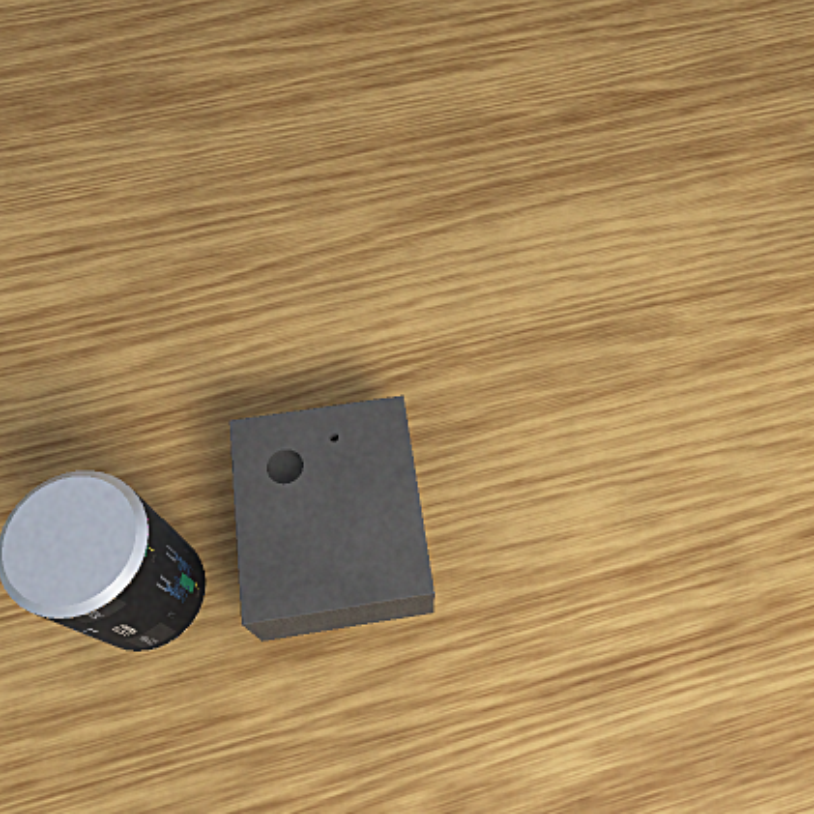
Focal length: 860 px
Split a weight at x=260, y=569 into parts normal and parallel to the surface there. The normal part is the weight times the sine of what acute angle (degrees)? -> 90 deg
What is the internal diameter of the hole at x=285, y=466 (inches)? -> 0.8 in
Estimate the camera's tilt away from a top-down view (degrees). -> 22 deg
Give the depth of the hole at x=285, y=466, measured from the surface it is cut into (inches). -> 0.4 in
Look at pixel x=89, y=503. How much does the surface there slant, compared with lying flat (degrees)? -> 0 deg
